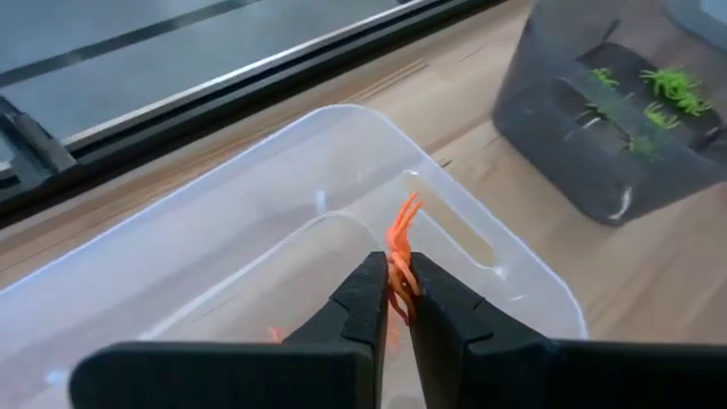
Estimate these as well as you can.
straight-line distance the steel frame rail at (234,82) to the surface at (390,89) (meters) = 0.114
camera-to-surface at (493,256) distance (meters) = 0.229
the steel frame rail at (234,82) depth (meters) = 0.251
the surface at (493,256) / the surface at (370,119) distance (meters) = 0.128
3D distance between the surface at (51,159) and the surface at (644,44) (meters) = 0.457
